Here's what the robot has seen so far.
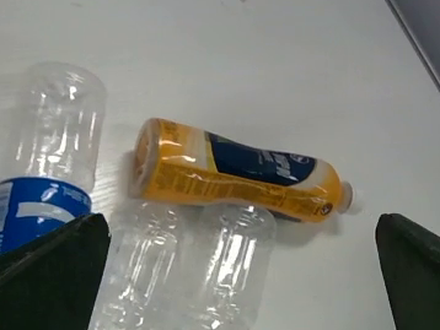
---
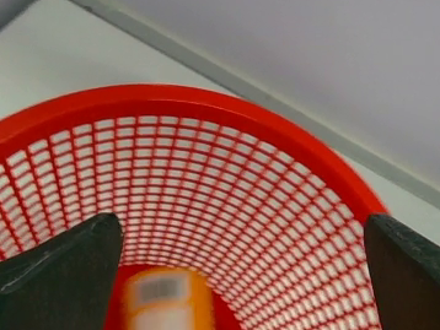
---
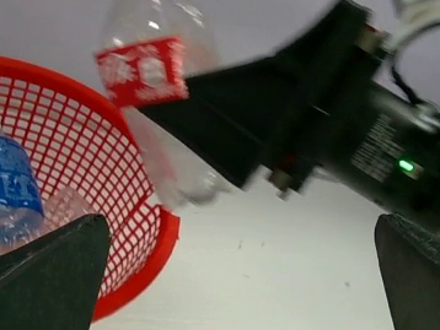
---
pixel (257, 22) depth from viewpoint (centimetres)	71.6
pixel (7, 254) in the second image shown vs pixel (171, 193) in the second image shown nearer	pixel (7, 254) in the second image shown
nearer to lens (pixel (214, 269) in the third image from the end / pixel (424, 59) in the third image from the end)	pixel (214, 269) in the third image from the end
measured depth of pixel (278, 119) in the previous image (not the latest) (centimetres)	27.6
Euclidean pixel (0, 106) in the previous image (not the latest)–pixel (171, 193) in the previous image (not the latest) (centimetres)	25.1
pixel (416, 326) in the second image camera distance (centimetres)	9.5
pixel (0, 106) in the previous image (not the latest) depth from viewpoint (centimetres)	48.3
